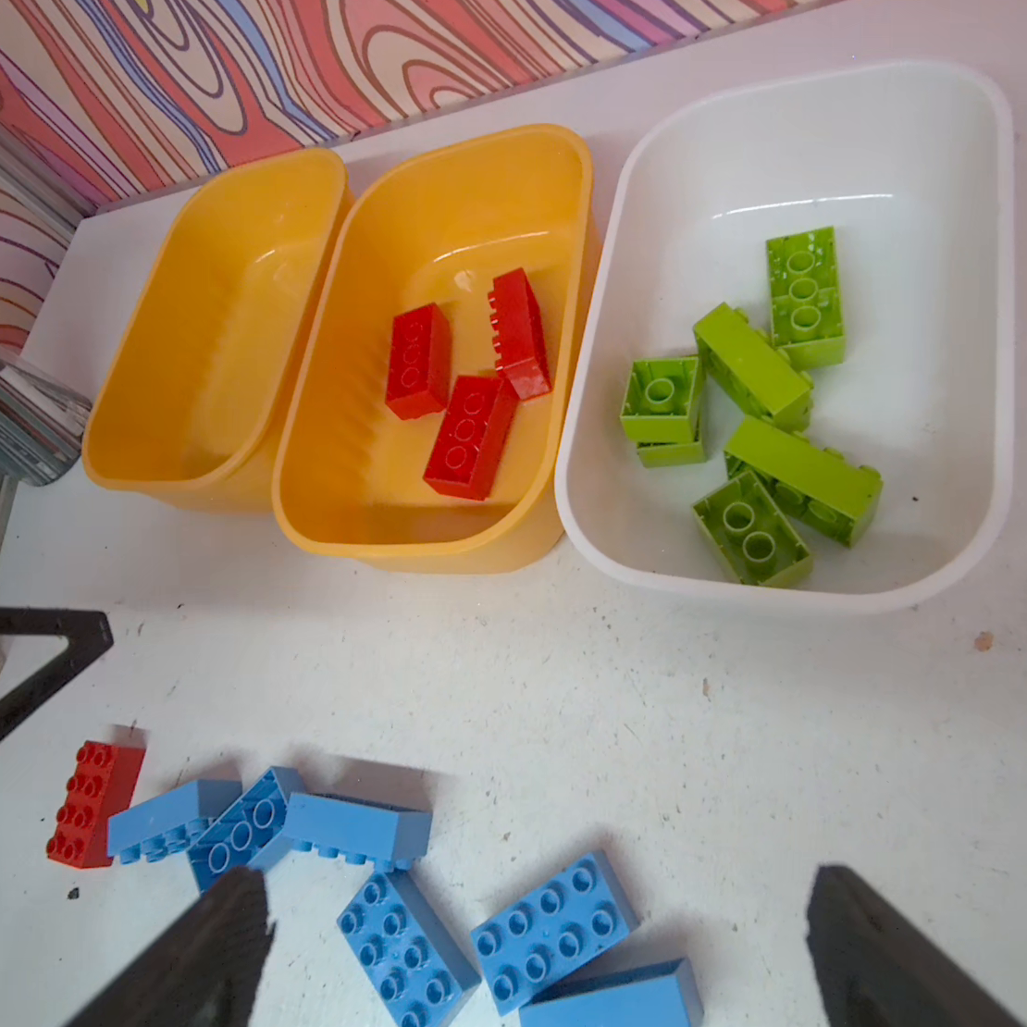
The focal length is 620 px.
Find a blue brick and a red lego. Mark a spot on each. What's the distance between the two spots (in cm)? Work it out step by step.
Blue brick: pixel (575, 916), depth: about 25.4 cm
Red lego: pixel (99, 789), depth: about 36.8 cm
Difference in the image plane: about 27.2 cm
Depth difference = 36.8 - 25.4 = 11.4 cm
Distance = sqrt(difference in the image plane^2 + depth difference^2) = sqrt(27.2^2 + 11.4^2) = 29.5 cm
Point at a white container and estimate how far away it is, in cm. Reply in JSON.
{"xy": [871, 149], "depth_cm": 31.1}
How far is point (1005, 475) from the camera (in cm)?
20.7
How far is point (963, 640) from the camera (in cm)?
25.2
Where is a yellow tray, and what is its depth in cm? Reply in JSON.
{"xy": [482, 207], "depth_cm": 40.2}
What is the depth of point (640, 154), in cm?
31.7
